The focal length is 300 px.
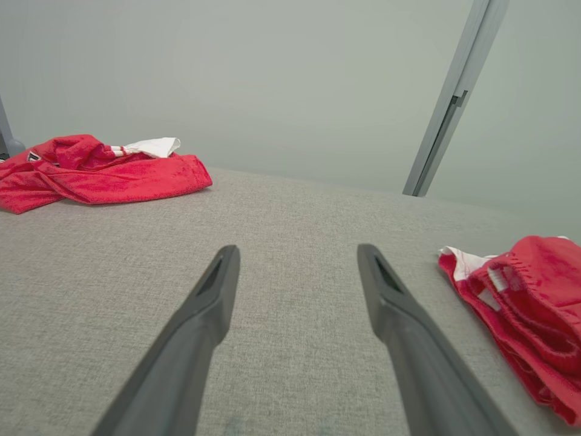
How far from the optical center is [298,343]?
0.633 feet

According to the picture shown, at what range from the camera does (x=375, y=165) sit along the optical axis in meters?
0.723

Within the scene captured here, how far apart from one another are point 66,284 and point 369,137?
0.629m

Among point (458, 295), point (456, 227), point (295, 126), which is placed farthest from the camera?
point (295, 126)

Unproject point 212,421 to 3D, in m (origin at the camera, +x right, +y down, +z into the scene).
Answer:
(-0.041, 0.107, 0.152)

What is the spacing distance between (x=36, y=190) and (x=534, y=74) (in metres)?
0.876

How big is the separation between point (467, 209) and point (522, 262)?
9.17 inches

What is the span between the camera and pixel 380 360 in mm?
188

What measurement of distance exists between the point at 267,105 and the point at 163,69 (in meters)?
0.225

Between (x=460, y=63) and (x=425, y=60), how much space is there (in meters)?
0.079

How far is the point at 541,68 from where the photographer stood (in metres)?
0.598

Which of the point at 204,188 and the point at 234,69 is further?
the point at 234,69

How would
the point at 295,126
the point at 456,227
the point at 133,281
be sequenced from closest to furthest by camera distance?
the point at 133,281, the point at 456,227, the point at 295,126

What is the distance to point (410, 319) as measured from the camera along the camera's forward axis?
0.231 ft

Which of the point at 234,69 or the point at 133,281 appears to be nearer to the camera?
the point at 133,281

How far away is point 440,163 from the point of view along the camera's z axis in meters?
0.723

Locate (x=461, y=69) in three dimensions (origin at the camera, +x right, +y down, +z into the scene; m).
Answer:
(0.360, -0.313, 0.615)

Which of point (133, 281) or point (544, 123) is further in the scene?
point (544, 123)

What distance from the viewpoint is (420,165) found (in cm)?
72.3

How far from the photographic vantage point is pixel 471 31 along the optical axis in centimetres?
57.6

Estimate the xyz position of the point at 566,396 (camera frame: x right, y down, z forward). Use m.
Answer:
(0.162, 0.105, 0.154)

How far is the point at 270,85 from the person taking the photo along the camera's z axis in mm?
643

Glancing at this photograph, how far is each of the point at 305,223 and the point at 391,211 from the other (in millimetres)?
130
